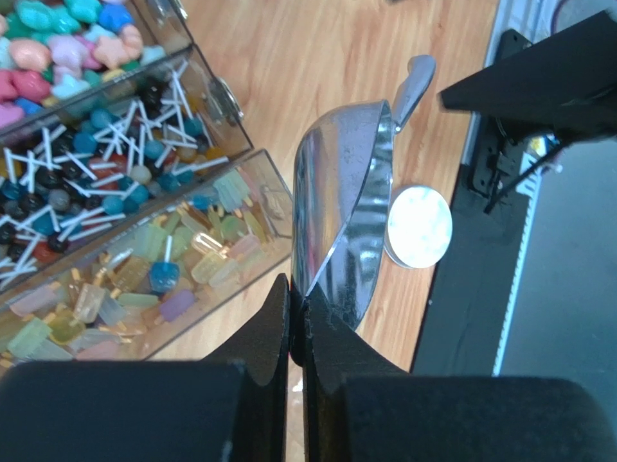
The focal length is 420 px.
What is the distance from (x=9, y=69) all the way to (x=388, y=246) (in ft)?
1.112

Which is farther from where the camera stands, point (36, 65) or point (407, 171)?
point (407, 171)

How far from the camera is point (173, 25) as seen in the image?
0.955 feet

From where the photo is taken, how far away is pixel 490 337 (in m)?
0.490

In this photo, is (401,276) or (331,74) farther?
(401,276)

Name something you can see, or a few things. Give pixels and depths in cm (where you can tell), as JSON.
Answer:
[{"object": "candies", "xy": [28, 183], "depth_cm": 27.1}, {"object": "shiny metal scoop", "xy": [346, 222]}]

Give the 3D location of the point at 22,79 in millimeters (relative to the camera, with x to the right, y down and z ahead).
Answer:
(-186, -99, 266)

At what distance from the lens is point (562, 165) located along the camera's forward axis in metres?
0.547

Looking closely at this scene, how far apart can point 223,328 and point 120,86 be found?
0.204 m

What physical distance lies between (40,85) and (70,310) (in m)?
0.157

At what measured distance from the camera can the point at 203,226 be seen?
328 millimetres

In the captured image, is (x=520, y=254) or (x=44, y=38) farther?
(x=520, y=254)

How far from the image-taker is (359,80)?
0.413 metres

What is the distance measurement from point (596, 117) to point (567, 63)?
0.110ft

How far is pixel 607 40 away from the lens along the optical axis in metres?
0.174

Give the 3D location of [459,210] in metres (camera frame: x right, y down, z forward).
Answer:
(0.169, -0.023, 0.471)

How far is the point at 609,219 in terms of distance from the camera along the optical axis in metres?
0.597

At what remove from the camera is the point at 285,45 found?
1.240 ft
